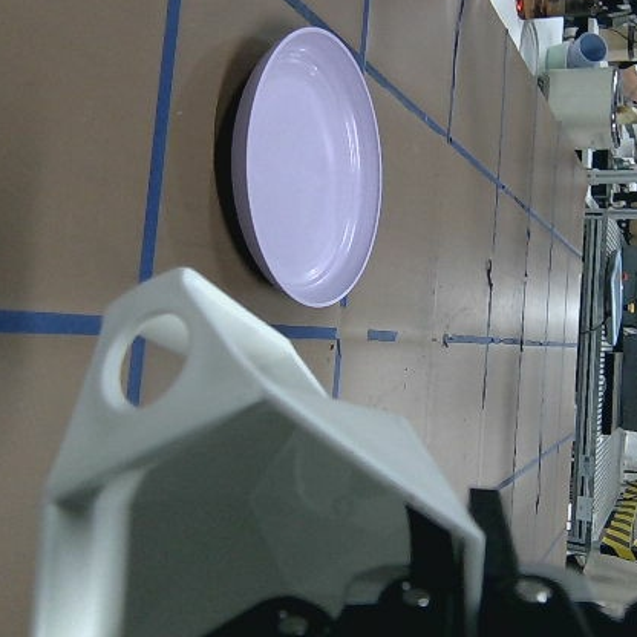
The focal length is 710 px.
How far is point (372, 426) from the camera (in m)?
0.178
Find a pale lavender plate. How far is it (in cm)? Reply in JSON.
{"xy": [305, 132], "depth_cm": 52.3}
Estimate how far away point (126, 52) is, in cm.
36.3
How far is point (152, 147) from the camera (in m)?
0.383
